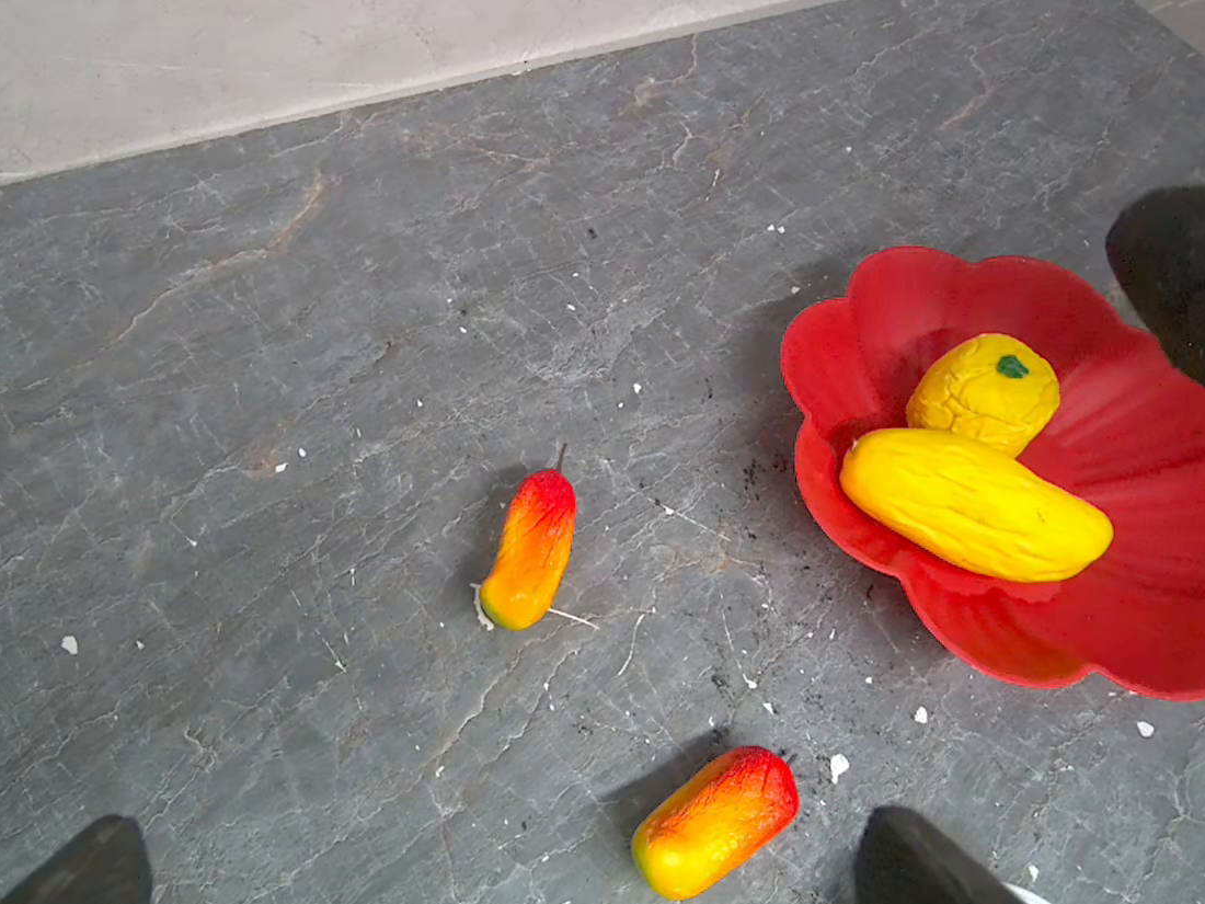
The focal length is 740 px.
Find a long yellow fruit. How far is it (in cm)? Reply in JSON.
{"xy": [926, 480], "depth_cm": 37.8}
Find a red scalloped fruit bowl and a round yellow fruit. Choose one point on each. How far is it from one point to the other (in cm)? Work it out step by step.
Red scalloped fruit bowl: pixel (1137, 443), depth ≈ 41.7 cm
Round yellow fruit: pixel (991, 388), depth ≈ 39.1 cm
Offset in the image plane ≈ 10.4 cm
Depth offset = 41.7 - 39.1 = 2.6 cm
Straight-line distance = sqrt(offset in the image plane^2 + depth offset^2) = sqrt(10.4^2 + 2.6^2) = 10.7 cm
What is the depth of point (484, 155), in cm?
55.8
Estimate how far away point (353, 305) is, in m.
0.483
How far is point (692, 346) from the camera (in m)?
0.474
